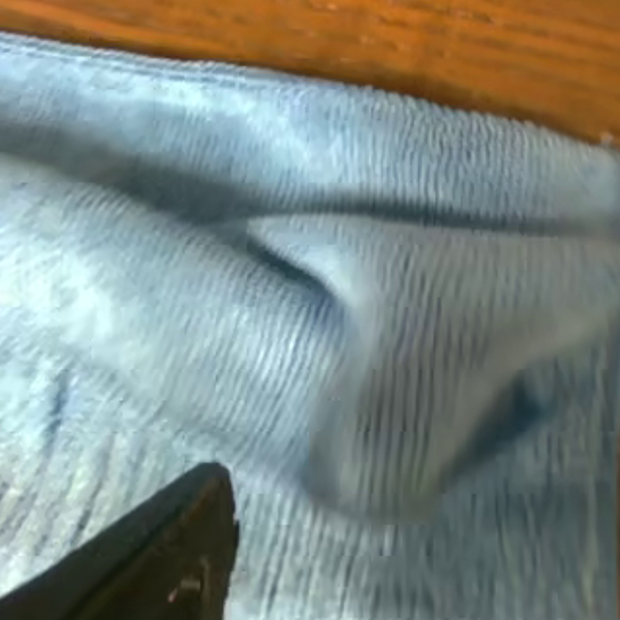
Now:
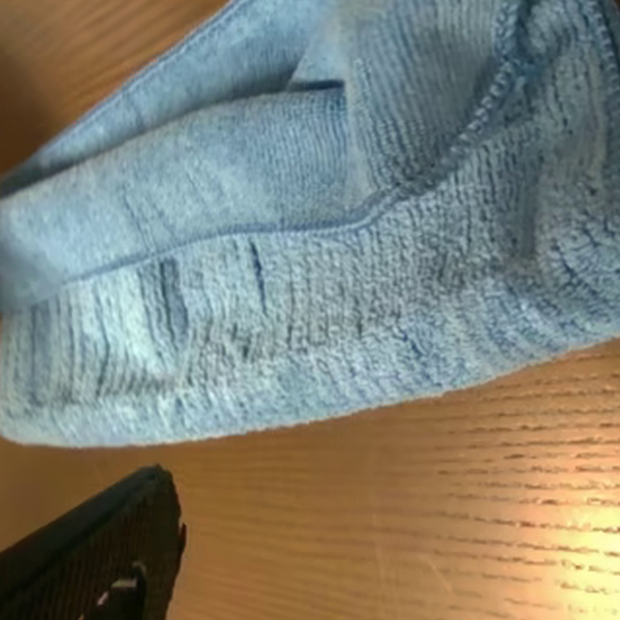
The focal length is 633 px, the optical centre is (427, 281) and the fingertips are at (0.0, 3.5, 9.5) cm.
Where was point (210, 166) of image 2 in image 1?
[77, 272]
